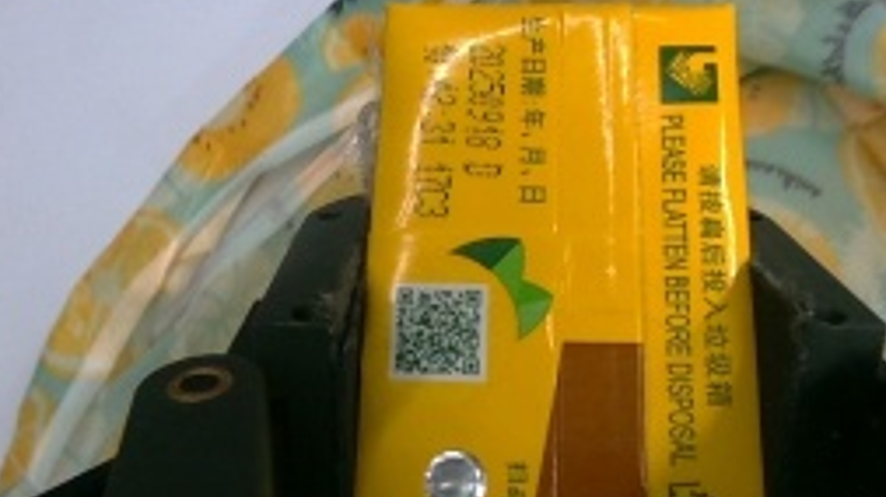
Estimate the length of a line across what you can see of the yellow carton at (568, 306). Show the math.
Actual size: about 4.1 cm
Edge pixels: (370, 303), (748, 309)
Apparent size = sqrt((748 - 370)^2 + (309 - 303)^2) = 378 px
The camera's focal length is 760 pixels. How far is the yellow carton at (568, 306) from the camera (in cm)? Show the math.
Depth = focal length * actual size / apparent size = 760 * 4.1 / 378 = 8.2 cm
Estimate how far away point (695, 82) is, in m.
0.090
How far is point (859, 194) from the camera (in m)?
0.195
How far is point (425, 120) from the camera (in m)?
0.089
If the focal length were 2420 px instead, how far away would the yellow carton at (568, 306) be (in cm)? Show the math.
Depth = focal length * actual size / apparent size = 2420 * 4.1 / 378 = 26.2 cm
